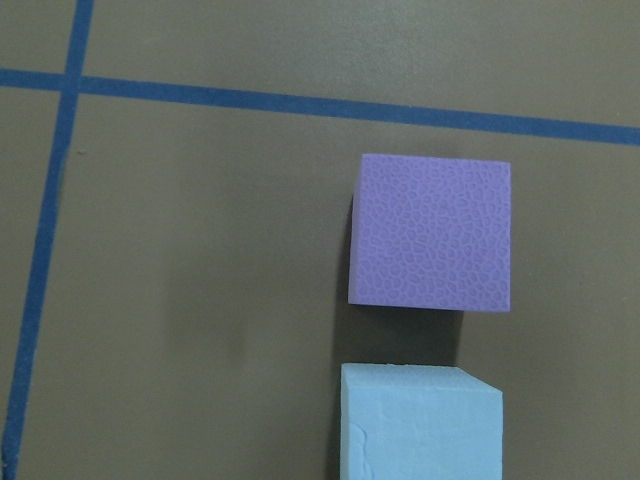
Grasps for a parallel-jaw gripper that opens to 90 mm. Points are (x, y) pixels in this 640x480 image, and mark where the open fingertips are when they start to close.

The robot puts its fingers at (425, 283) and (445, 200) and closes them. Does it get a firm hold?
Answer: No

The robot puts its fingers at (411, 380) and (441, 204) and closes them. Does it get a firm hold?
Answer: No

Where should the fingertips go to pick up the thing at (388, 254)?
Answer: [[412, 154], [419, 332]]

